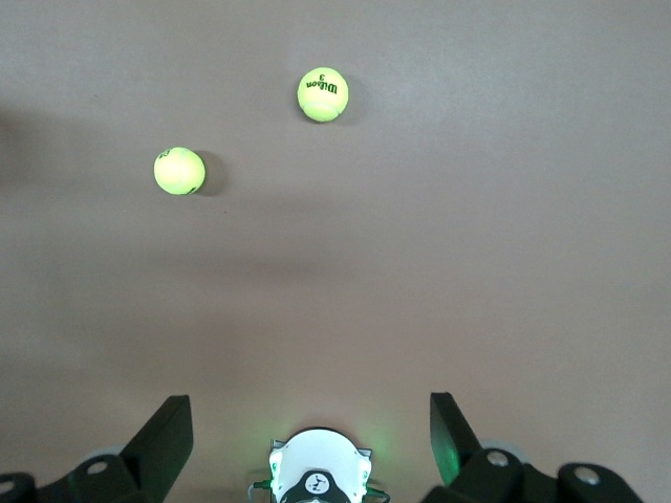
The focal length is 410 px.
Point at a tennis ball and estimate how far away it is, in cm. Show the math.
Position in the image: (322, 88)
Edges: (298, 94), (347, 94)
Size in the image = 347 - 298 = 49 px
Physical size ≈ 6.5 cm
Depth = focal length · physical size / size in the image = 410 · 6.5 / 49 = 54.4 cm
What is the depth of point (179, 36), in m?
0.56
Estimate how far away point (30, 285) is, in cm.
67.4
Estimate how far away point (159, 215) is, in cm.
63.4
